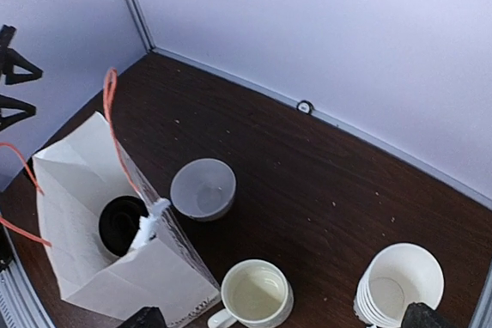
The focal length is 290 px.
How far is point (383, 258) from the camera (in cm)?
29.8
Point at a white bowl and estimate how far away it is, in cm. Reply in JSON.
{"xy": [203, 188], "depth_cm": 53.9}
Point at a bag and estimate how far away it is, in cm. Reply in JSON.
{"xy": [82, 171], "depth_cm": 33.6}
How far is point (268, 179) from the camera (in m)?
0.558
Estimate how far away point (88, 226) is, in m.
0.343
